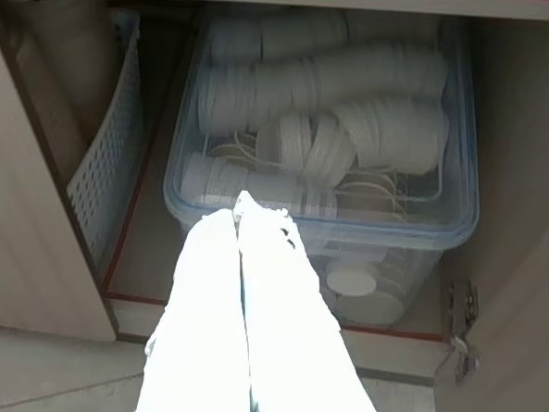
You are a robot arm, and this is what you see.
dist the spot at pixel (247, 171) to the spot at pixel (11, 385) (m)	0.46
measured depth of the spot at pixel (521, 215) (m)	0.55
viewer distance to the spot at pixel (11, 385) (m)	0.76
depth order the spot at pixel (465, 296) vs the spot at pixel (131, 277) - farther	spot at pixel (131, 277)
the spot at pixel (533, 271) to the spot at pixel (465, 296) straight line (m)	0.17
